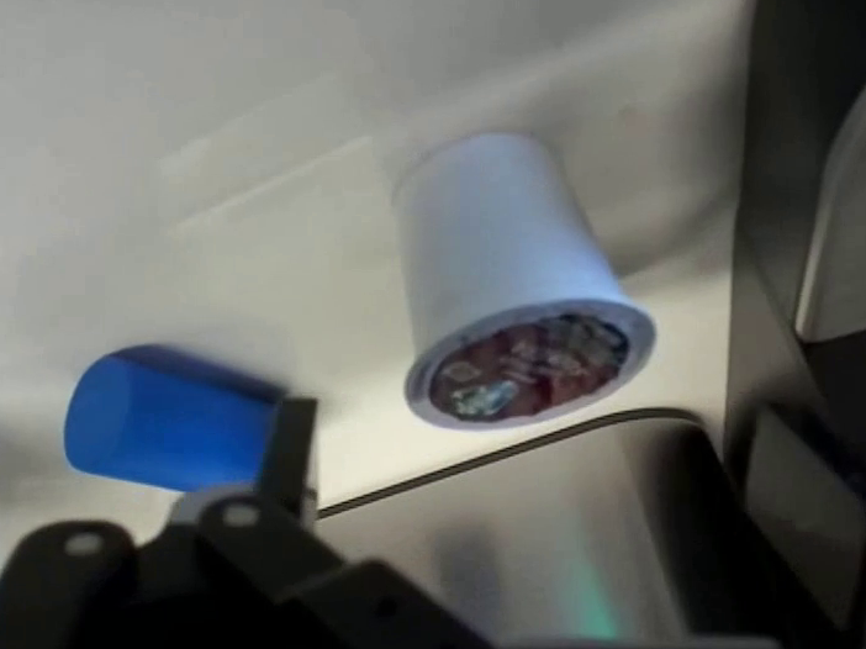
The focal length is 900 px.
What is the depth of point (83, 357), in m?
0.23
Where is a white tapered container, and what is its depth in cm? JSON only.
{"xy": [498, 233], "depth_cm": 16.2}
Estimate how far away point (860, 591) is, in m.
0.13
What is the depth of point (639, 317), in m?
0.16
